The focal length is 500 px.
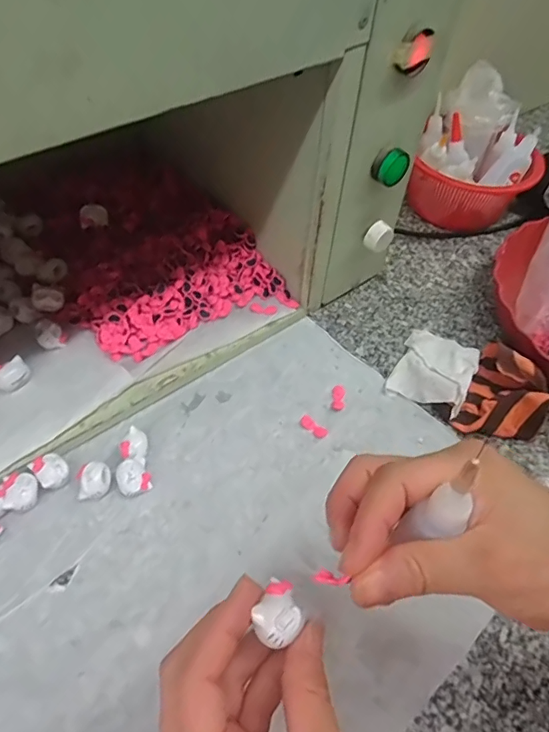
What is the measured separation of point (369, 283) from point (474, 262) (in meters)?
0.13

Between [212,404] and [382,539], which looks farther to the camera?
[212,404]

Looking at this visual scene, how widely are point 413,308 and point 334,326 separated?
8.7cm

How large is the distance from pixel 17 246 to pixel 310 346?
0.28m

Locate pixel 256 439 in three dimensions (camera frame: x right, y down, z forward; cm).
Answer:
(-1.4, 5.9, 40.1)

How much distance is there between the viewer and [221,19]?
9.42 inches

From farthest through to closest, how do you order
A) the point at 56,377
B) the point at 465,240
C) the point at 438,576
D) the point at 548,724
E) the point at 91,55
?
the point at 465,240 > the point at 56,377 > the point at 548,724 > the point at 91,55 > the point at 438,576

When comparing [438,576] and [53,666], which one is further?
[53,666]

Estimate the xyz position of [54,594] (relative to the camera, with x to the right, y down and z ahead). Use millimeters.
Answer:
(-144, 150, 322)

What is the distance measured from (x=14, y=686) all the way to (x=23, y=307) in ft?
0.93

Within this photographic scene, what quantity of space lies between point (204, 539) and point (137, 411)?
119 mm

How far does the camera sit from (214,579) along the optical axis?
33.1cm

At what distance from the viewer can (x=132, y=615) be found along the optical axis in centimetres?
31.9

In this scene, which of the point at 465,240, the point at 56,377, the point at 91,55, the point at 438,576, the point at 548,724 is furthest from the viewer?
the point at 465,240

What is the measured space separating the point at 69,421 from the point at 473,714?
33.7 centimetres

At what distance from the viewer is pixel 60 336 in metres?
0.42

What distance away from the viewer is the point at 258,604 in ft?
0.69

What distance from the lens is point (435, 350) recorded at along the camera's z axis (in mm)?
454

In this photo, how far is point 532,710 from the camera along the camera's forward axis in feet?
0.98

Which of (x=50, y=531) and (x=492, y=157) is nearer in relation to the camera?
(x=50, y=531)

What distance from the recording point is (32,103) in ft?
0.69

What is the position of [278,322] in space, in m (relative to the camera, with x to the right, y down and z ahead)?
(0.004, -0.040, 0.465)

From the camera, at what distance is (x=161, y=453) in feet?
1.26
